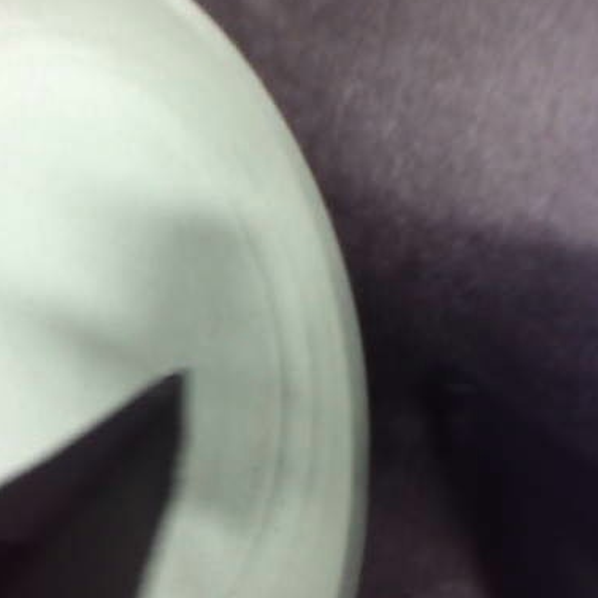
What depth does the camera see the plate near column 57, row 200 at?
173 millimetres
Before approaching the plate near column 57, row 200, how far must I move horizontally and vertically to be lined up?
left: 61 millimetres; up: 21 millimetres
